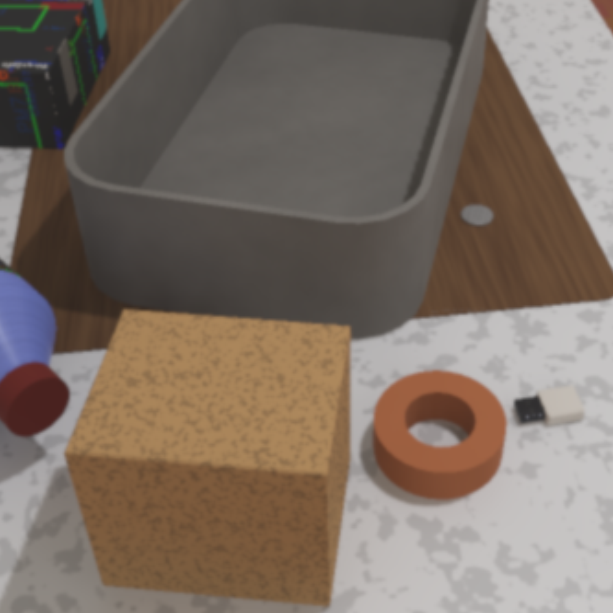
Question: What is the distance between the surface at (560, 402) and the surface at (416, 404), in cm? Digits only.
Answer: 6.9

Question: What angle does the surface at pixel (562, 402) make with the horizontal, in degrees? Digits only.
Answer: 1

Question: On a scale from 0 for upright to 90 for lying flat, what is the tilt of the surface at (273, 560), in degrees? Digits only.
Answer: 0

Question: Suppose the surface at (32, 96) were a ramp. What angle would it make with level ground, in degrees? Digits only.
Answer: 90

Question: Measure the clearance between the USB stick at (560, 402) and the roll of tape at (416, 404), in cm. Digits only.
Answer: 1.2

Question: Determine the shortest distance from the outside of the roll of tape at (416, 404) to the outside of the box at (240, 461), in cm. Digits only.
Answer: 1.1

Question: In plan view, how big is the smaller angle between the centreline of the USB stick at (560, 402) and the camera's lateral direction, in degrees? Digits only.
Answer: 9

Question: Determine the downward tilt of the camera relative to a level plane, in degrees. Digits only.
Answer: 43

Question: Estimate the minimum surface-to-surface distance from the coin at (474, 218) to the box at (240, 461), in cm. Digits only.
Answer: 18.5

